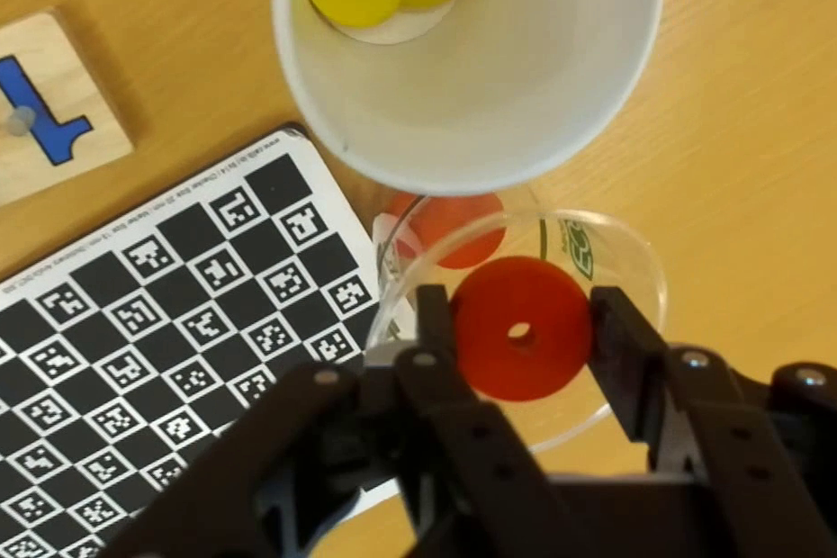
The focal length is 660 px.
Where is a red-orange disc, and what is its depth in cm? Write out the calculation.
Position in the image: (520, 309)
Opposite edges: (514, 257), (531, 399)
Size in pixels = √((531 - 514)² + (399 - 257)²) = 143 px
Real size ≈ 3.7 cm
Distance = focal length × real size / size in pixels = 660 × 3.7 / 143 = 17.1 cm
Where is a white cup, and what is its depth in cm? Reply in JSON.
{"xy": [460, 109], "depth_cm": 20.4}
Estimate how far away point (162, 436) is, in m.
0.304
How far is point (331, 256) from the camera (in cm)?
28.0
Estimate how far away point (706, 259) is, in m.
0.343
